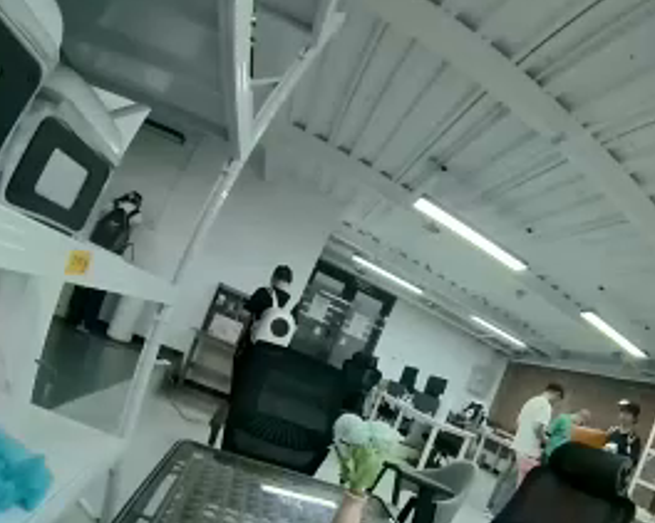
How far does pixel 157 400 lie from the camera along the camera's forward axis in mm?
3435

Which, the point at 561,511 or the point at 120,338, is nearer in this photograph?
the point at 561,511

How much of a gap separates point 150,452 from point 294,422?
1.337 m

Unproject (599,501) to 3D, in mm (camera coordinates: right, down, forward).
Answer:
(843, 725, 801)

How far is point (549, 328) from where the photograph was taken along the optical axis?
15.784ft

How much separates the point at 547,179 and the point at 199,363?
4.116m

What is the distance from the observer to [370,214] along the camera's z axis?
501.8 centimetres

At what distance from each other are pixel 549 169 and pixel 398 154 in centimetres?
140.0

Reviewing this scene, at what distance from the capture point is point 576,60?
5.753 feet

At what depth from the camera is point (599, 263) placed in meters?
3.087

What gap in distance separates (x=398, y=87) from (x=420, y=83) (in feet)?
0.691

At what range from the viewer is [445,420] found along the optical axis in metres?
4.148

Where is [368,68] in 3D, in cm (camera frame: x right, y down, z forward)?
(22.5, -138.8, 277.3)

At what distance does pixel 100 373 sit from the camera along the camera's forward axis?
2.675 metres

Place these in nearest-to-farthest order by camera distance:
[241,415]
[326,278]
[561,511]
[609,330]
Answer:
[561,511]
[241,415]
[609,330]
[326,278]

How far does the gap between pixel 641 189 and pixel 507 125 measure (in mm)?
1017

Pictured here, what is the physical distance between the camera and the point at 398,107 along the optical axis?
118.09 inches

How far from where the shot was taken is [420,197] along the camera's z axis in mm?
3164

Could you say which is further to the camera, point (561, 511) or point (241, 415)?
point (241, 415)

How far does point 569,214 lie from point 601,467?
8.208 feet

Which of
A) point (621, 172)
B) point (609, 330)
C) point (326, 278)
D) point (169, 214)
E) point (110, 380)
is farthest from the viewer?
point (326, 278)

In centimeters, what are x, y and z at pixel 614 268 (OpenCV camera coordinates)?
(264.9, -11.5, 298.0)

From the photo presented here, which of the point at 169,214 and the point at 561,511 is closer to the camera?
the point at 561,511
